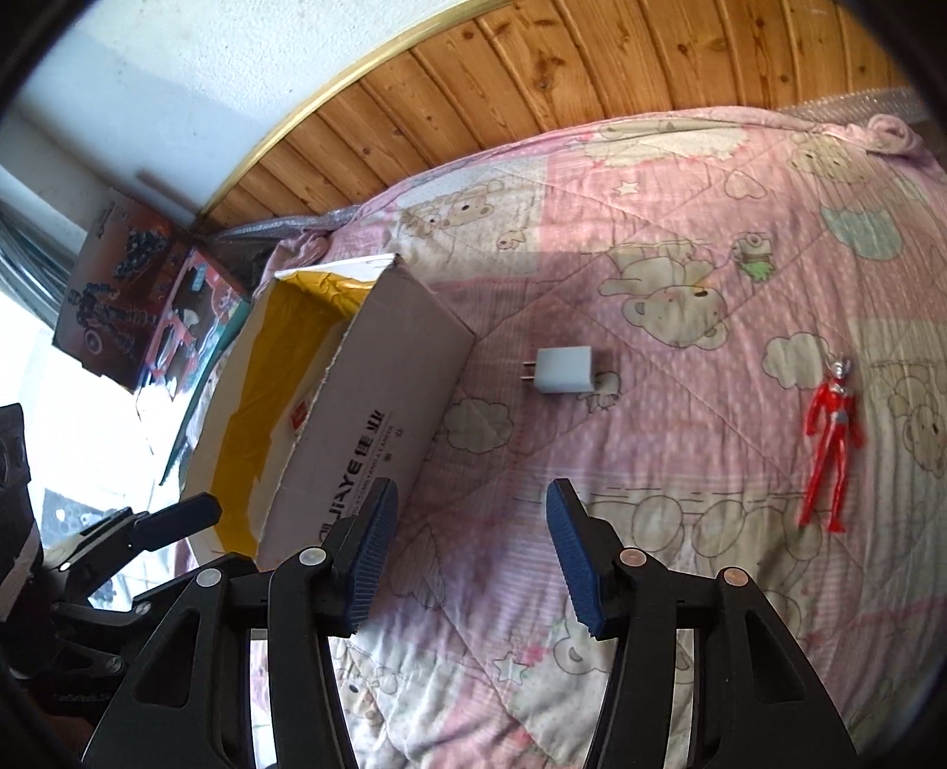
1. How broad is the white charger? (Unit: centimetres)
3.4
